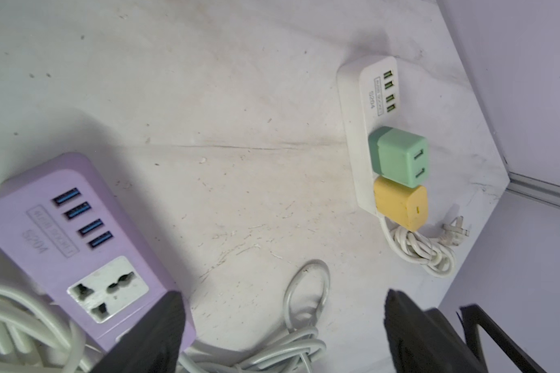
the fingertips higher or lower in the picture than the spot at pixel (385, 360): Higher.
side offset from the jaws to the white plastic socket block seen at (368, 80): Right 7 cm.
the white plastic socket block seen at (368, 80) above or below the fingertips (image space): Above.
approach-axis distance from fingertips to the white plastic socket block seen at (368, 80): 19 cm.
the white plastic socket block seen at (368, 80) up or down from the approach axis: Up.
